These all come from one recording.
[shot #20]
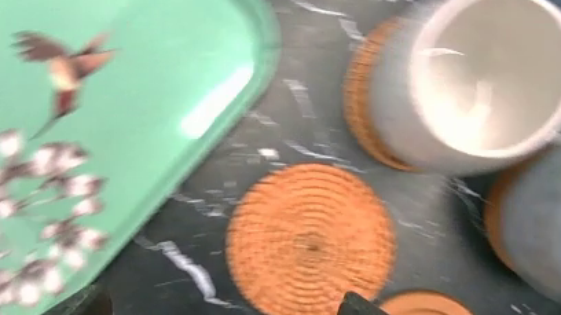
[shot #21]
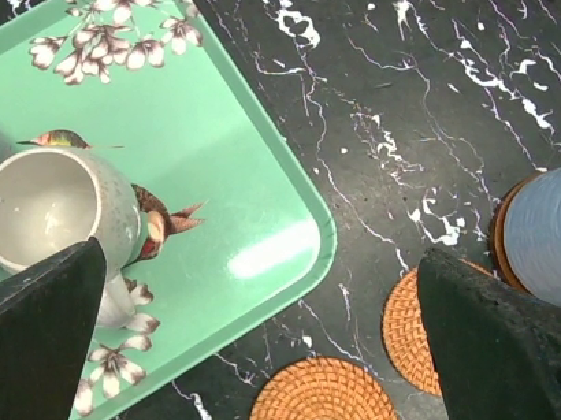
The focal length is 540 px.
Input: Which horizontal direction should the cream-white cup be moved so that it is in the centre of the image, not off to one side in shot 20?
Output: Left
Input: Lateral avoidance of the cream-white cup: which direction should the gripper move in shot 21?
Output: Right
